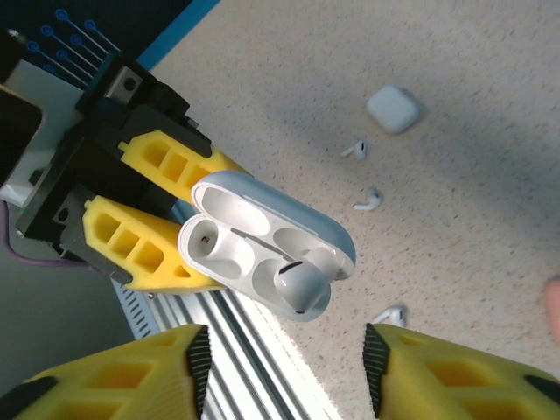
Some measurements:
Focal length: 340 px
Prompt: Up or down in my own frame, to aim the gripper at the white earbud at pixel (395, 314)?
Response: down

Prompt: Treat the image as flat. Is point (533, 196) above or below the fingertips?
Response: above

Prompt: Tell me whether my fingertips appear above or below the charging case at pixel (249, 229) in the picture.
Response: below

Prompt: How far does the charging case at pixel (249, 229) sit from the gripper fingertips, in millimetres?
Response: 40

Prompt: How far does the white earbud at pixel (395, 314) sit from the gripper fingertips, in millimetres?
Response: 277

